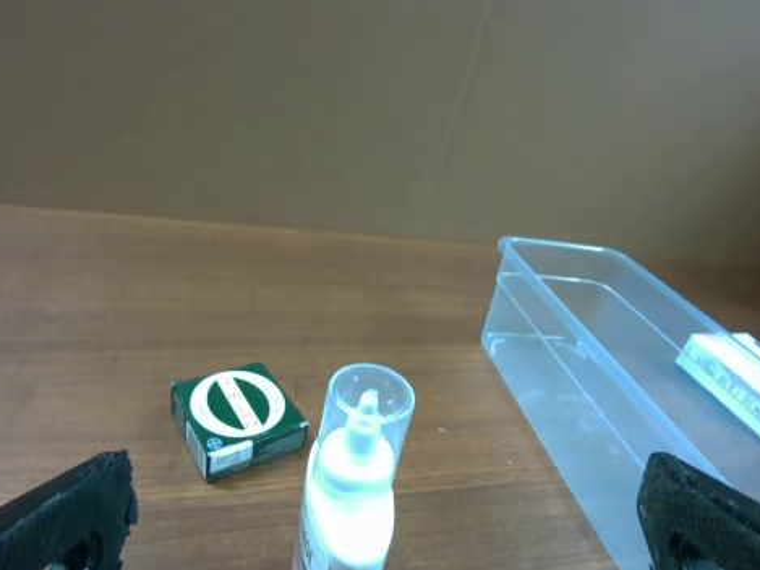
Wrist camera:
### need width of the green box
6cm

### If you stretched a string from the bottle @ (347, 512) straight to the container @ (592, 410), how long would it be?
21cm

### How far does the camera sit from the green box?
31cm

